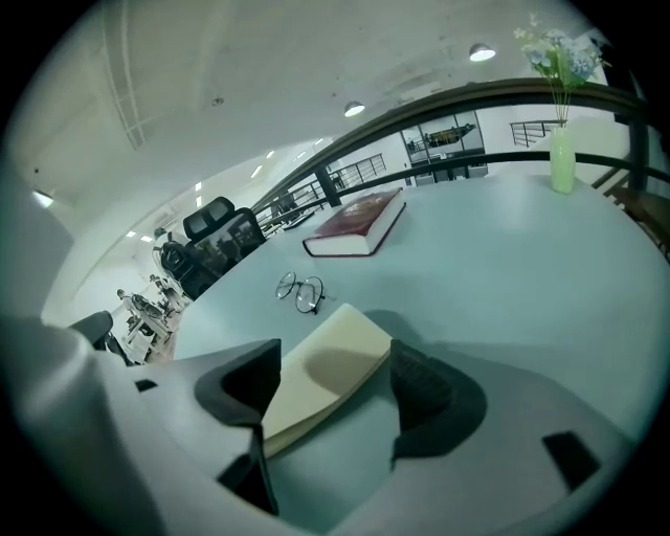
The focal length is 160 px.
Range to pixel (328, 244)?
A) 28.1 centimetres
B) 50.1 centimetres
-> A) 28.1 centimetres
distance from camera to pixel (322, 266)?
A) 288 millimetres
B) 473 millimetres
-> A) 288 millimetres
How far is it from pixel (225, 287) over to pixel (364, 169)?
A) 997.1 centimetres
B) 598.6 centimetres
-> B) 598.6 centimetres
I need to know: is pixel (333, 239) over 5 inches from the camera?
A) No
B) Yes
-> B) Yes
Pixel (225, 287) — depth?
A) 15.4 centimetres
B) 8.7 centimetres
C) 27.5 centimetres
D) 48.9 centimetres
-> D) 48.9 centimetres
